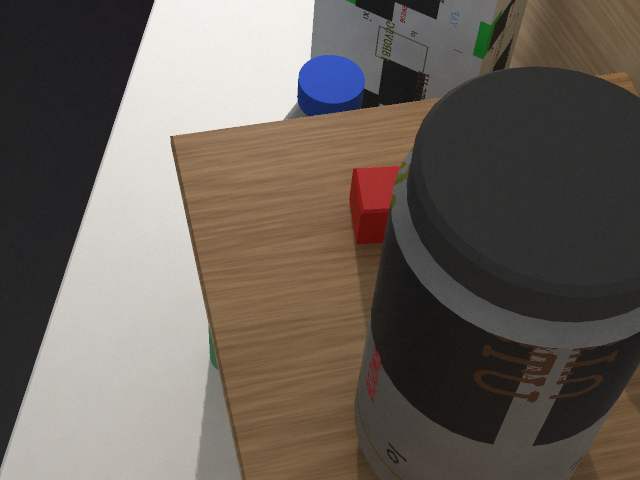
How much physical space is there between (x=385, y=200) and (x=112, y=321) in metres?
0.23

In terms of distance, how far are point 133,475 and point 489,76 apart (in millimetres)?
325

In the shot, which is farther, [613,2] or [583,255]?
[613,2]

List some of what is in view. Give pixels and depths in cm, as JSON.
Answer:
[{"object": "jar", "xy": [506, 282], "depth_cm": 25.4}]

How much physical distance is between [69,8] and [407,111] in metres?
1.67

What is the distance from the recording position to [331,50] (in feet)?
1.91

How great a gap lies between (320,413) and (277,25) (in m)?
0.40

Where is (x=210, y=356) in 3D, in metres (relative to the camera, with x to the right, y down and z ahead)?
(-0.057, 0.061, 0.573)

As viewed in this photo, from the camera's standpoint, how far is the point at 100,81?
1920mm

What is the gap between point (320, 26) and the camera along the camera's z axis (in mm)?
573

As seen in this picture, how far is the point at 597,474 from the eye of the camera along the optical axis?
38.0 cm

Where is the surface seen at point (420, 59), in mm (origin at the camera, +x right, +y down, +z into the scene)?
(51, -91, 553)

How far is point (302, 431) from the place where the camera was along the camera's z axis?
0.38 m

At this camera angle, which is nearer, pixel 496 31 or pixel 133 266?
pixel 496 31

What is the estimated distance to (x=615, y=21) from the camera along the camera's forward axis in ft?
1.67

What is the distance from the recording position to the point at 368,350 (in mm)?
338

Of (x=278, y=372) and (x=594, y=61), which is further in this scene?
(x=594, y=61)

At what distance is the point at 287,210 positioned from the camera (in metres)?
0.44
